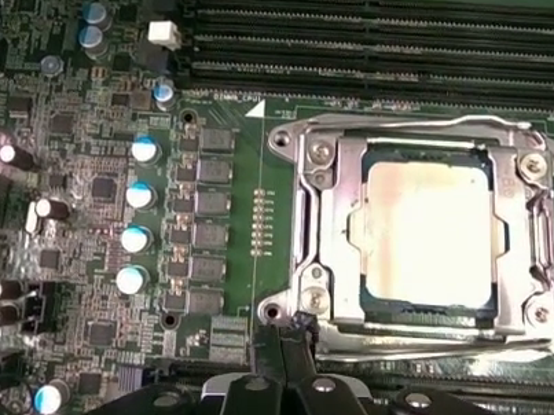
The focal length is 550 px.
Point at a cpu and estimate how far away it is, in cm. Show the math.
Location: (426, 230)
Endpoints: (348, 229), (491, 236)
Size in the image = √((491 − 348)² + (236 − 229)²) = 143 px
True size ≈ 4.5 cm
Depth = focal length × true size / size in the image = 550 × 4.5 / 143 = 17.3 cm
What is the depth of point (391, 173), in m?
0.175
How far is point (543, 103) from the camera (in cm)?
18.6
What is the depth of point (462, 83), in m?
0.188
